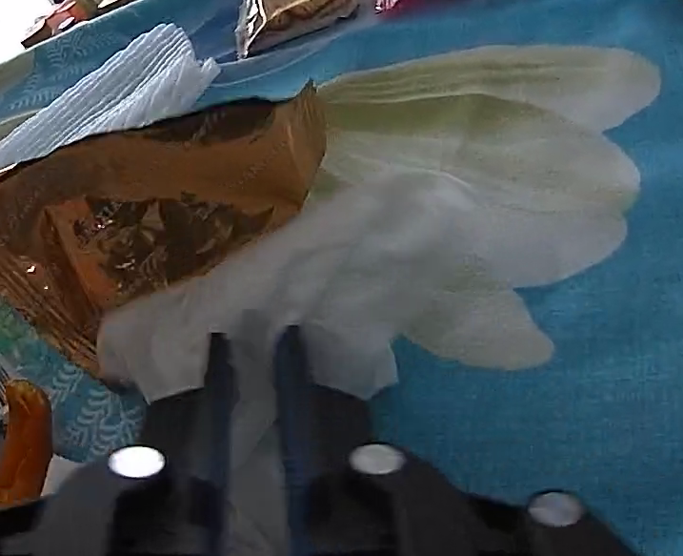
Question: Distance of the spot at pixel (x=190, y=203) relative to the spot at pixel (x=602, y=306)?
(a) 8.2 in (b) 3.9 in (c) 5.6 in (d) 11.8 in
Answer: b

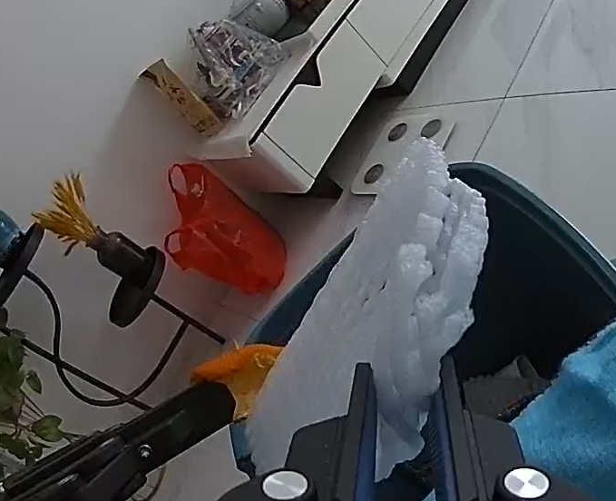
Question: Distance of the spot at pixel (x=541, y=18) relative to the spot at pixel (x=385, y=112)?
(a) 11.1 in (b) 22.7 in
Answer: b

